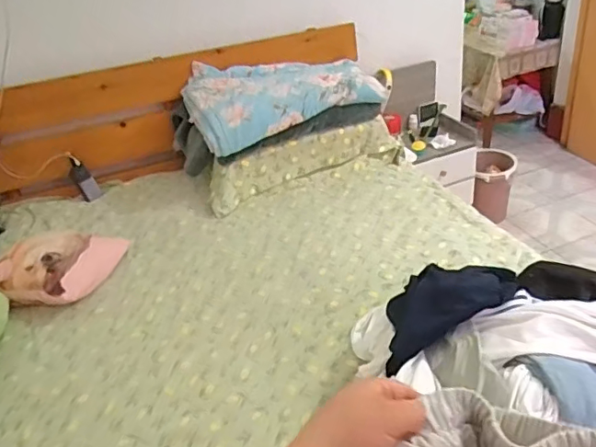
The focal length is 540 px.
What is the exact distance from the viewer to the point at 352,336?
1148 millimetres

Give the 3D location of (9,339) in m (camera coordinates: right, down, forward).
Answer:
(-0.639, 0.258, 1.244)

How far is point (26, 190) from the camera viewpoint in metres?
1.882

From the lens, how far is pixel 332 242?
56.64 inches

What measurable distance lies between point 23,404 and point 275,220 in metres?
0.765

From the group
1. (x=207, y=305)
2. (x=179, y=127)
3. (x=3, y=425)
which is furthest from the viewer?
(x=179, y=127)

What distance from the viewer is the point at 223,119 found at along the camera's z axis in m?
1.612

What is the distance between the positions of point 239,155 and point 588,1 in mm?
1703

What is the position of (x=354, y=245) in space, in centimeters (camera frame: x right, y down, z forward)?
(14.9, 5.7, 142.5)

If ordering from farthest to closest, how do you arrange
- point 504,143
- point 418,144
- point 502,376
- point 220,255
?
1. point 504,143
2. point 418,144
3. point 220,255
4. point 502,376

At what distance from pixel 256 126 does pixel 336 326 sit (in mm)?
687

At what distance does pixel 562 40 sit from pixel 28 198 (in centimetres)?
234.8

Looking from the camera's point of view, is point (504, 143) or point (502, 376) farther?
point (504, 143)

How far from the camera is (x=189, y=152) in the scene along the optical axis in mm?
1783

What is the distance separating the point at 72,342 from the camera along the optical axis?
1231 millimetres

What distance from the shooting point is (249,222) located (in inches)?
62.53

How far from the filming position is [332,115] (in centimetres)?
168.8

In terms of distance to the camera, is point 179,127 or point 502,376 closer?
point 502,376

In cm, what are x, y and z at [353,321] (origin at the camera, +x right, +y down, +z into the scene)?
(12.2, 21.5, 118.7)

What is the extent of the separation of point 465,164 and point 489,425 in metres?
1.707

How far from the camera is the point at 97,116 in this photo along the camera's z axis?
184.2 cm

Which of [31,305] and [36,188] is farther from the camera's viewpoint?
[36,188]

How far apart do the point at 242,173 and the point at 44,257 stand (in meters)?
0.589
